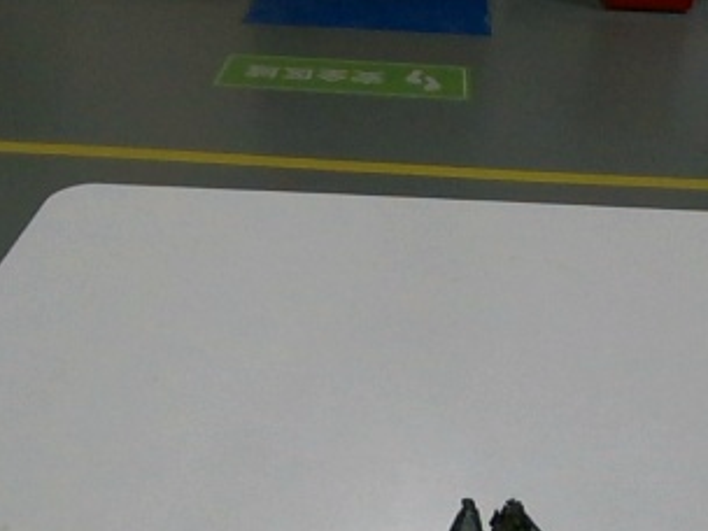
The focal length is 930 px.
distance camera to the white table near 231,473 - 17 inches
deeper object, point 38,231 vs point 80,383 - point 38,231
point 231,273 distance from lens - 23 inches
